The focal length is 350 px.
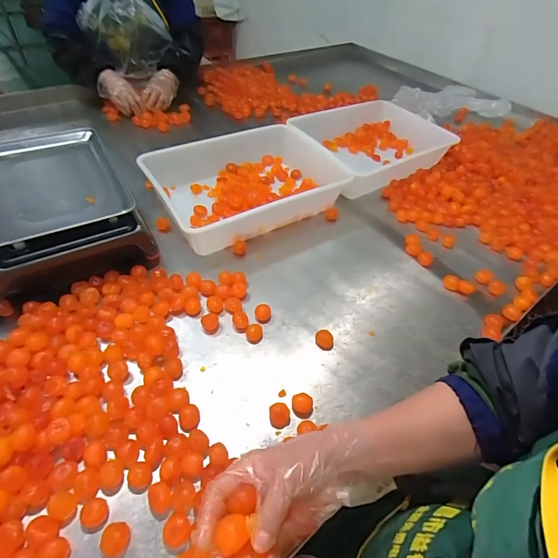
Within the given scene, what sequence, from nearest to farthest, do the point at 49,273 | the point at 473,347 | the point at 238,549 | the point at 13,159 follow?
the point at 238,549
the point at 473,347
the point at 49,273
the point at 13,159

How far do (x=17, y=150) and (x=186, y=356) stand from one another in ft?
1.75

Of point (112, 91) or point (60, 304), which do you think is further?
point (112, 91)

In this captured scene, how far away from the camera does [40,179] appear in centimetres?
61.7

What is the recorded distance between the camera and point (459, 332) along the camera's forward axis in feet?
2.07

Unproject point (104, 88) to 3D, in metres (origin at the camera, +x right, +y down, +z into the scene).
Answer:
(-0.521, -0.571, 1.002)

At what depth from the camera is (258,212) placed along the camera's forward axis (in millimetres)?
683

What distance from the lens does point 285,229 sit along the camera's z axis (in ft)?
2.60

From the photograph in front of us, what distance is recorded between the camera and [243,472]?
342 mm

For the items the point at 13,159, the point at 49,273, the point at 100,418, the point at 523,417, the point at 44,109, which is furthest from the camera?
the point at 44,109

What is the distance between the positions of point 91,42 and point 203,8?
140.8cm

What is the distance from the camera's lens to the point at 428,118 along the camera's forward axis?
41.47 inches

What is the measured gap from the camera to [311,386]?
1.830 ft

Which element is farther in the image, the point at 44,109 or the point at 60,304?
the point at 44,109

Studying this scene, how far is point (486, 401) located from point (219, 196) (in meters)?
0.66

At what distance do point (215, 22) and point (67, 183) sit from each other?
2246 millimetres

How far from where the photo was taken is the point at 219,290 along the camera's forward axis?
25.19 inches

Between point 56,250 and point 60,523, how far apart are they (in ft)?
1.24

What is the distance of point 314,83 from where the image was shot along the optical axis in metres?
1.37

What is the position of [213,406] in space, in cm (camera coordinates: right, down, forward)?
(-9.6, 18.5, 51.4)

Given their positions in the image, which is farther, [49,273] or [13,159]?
[13,159]

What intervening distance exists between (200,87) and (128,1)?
30.5cm

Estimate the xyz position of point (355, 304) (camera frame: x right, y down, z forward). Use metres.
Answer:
(0.147, 0.047, 0.673)
